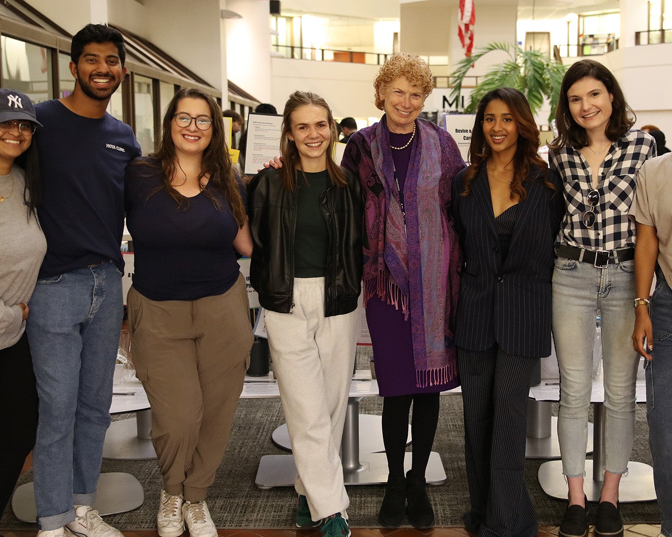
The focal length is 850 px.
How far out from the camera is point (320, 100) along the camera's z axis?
143 inches

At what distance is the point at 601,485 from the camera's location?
170 inches

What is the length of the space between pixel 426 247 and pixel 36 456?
1817mm

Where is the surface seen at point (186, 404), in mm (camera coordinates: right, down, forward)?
(-639, 587, 3741)

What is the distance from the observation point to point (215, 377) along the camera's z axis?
3805 millimetres

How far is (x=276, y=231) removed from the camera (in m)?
3.65

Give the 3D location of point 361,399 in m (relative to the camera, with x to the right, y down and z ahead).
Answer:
(0.19, 0.95, 6.14)

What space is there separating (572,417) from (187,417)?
1680 mm

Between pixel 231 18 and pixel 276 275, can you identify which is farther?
pixel 231 18

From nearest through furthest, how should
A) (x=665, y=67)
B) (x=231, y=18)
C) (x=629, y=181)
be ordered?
1. (x=629, y=181)
2. (x=231, y=18)
3. (x=665, y=67)

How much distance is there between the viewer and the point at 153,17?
16.6 meters

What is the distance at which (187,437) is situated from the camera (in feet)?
12.4

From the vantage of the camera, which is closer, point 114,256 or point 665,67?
point 114,256

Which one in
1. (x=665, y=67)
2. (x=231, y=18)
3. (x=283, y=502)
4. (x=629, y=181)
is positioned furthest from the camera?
(x=665, y=67)

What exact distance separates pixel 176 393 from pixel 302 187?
1.03 meters

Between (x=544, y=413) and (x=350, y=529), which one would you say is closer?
(x=350, y=529)

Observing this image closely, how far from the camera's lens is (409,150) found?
3.70 m

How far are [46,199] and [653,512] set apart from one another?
313cm

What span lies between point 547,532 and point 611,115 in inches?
75.5

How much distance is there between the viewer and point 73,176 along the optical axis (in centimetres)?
345

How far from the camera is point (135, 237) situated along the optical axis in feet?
11.8

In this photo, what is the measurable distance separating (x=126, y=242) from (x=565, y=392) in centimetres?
402

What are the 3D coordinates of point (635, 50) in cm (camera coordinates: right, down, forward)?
(924, -675, 2533)
